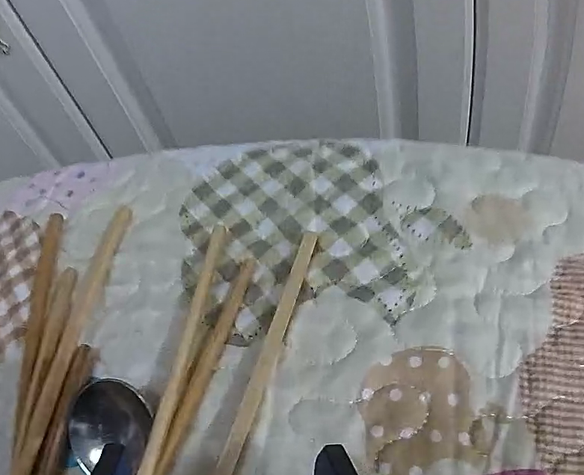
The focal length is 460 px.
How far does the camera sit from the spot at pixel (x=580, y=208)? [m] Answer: 0.187 meters.
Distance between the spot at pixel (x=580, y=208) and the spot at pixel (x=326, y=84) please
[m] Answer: 0.329 meters.
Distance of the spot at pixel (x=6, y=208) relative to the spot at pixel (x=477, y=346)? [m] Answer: 0.282 meters.
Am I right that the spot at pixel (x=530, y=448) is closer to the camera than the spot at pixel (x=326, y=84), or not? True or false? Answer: True.
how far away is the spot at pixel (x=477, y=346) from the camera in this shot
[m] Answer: 0.157 meters.
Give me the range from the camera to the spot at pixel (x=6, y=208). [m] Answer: 0.262 meters.
